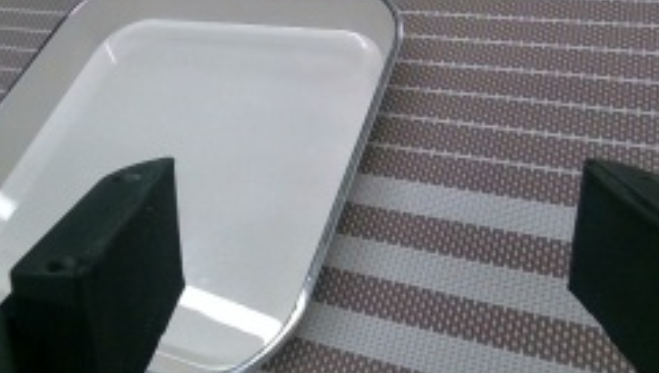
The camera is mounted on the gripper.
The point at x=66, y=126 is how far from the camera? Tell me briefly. The depth is 24.3 cm.
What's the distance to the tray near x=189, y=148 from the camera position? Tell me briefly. Around 21.9 cm.
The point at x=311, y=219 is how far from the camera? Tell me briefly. Somewhere near 19.0 cm.
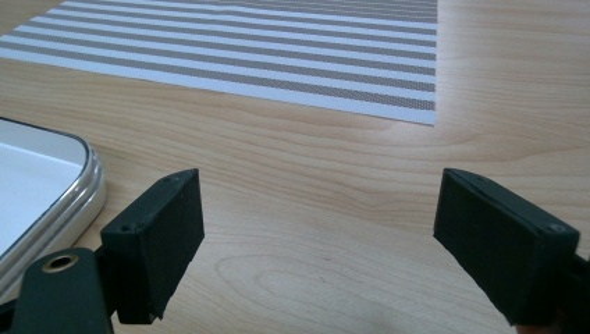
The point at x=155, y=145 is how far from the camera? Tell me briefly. The depth is 20.8 cm.
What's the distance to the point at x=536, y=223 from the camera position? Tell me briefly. Around 6.2 cm.
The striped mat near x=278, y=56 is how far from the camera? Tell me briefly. Somewhere near 27.2 cm.
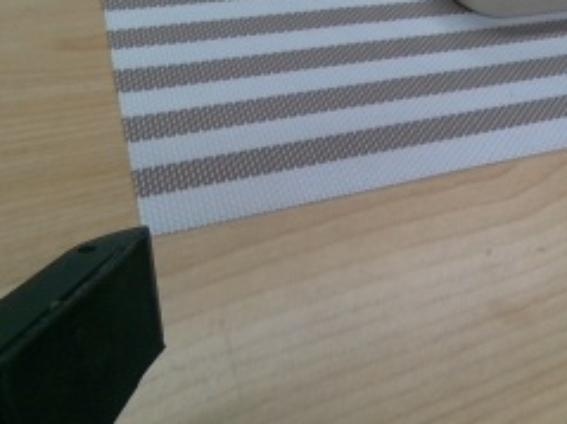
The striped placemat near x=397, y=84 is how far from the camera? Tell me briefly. The depth is 20.3 cm.
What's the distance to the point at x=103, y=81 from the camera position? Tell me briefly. Around 19.5 cm.
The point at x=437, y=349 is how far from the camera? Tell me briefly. Somewhere near 14.7 cm.
